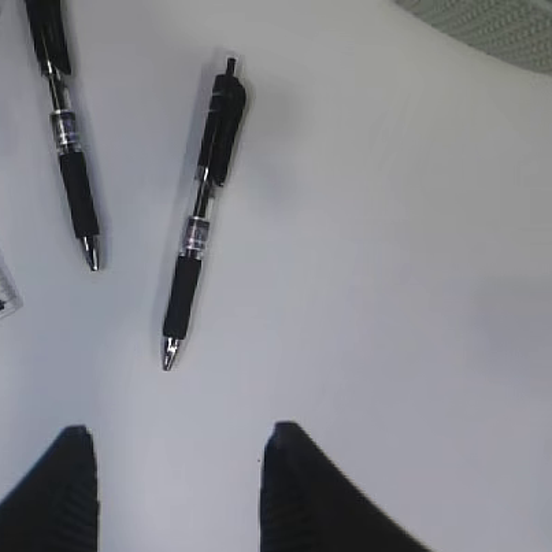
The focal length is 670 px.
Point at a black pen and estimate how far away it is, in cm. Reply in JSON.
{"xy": [229, 95], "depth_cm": 30.6}
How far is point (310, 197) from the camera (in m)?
0.319
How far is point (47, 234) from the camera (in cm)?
31.2
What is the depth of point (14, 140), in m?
0.309
